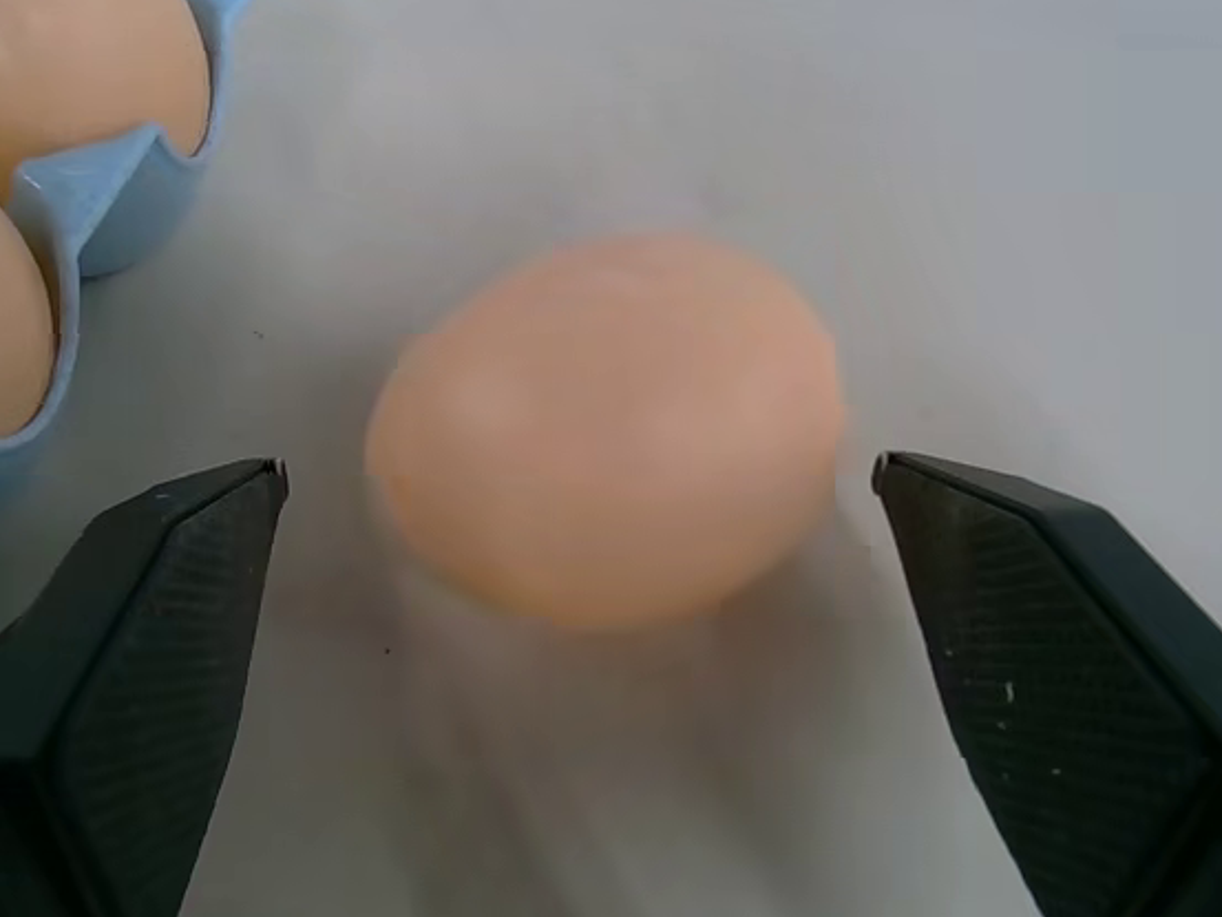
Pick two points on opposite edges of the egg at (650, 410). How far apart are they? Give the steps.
True size ≈ 5.0 cm
Endpoints: (433, 569), (803, 300)
Size in pixels = √((803 − 433)² + (569 − 300)²) = 457 px
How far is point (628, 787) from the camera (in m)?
0.095
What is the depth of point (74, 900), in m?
0.058
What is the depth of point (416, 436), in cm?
9.1
